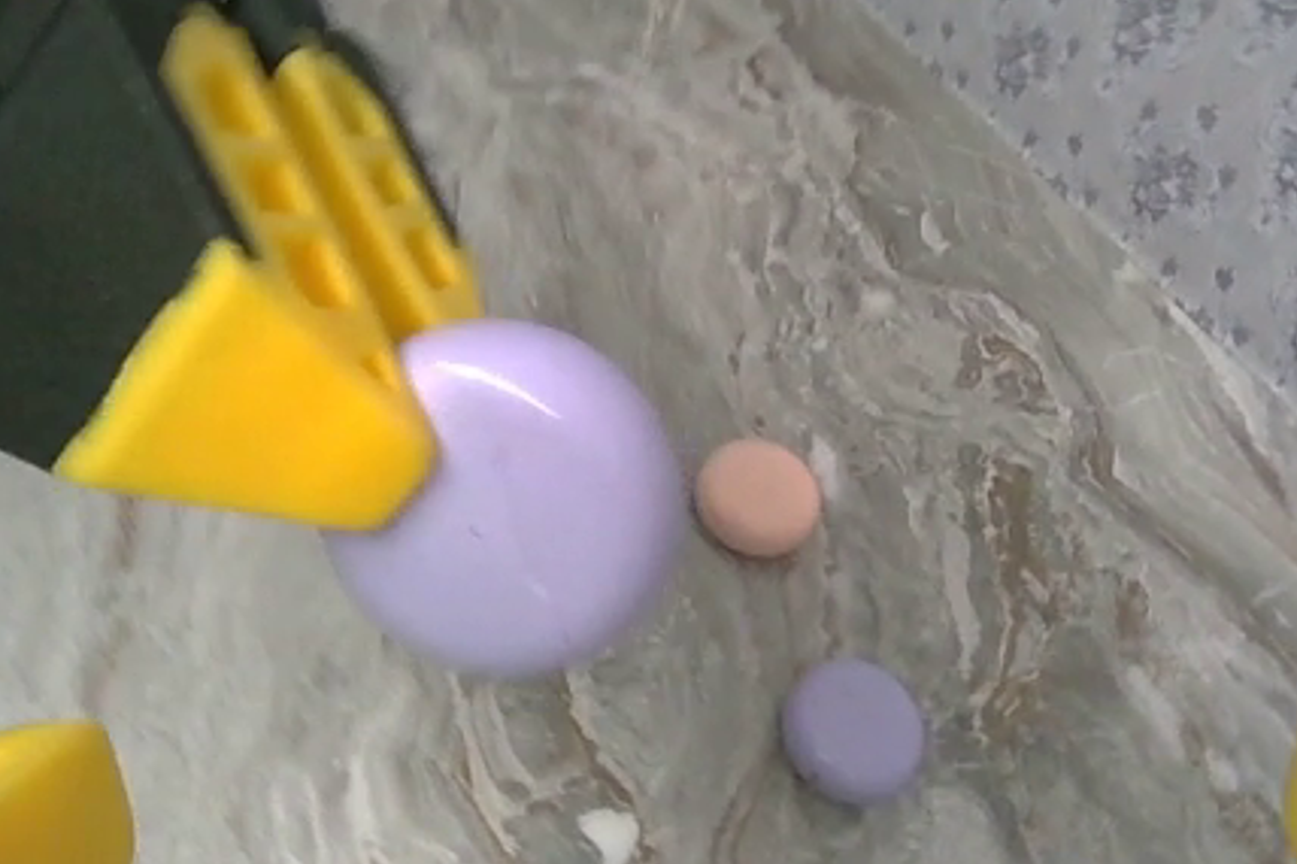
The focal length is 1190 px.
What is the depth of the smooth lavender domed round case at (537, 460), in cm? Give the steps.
Real size ≈ 4.6 cm
Opposite edges: (455, 664), (584, 344)
Size in pixels = √((584 - 455)² + (664 - 344)²) = 345 px
Depth = focal length × real size / size in pixels = 1190 × 4.6 / 345 = 15.9 cm
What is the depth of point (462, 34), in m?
0.649
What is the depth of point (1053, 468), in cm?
53.0
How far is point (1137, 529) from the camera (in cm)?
51.7
